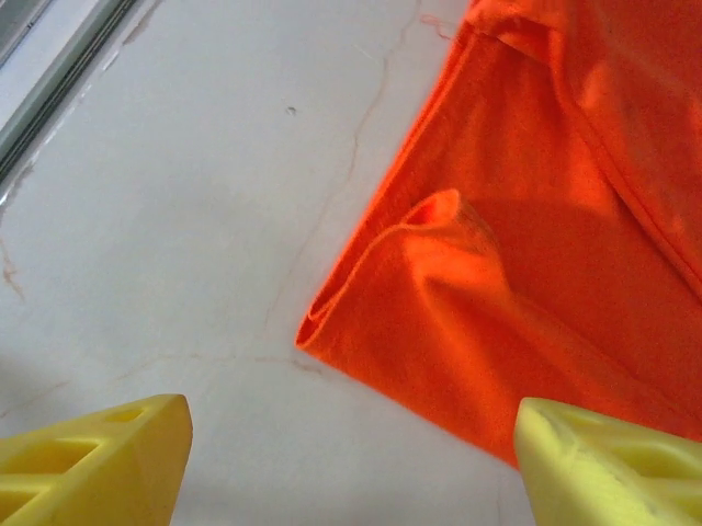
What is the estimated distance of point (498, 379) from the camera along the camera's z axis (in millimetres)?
192

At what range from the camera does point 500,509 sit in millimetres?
225

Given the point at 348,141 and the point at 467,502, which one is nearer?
the point at 348,141

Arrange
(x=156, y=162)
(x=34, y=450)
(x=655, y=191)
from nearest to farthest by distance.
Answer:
(x=34, y=450) → (x=156, y=162) → (x=655, y=191)

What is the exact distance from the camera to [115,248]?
0.467ft

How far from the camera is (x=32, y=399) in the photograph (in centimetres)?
14.1

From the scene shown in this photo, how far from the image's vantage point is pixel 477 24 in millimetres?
163

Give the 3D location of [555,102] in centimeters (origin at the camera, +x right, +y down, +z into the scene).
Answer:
(9.2, -7.1, 19.0)

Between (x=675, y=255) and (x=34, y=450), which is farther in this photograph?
(x=675, y=255)

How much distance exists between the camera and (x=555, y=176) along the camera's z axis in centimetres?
19.9

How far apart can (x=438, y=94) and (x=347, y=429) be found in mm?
144

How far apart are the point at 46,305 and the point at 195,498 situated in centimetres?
9.1

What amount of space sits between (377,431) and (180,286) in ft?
0.345

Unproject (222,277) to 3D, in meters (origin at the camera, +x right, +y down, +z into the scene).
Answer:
(-0.046, 0.005, 0.156)

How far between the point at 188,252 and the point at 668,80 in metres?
0.230

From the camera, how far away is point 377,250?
0.164m

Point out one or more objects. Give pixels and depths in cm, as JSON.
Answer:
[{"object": "orange t-shirt", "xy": [528, 263], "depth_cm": 19.8}]

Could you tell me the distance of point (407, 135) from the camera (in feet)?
0.562
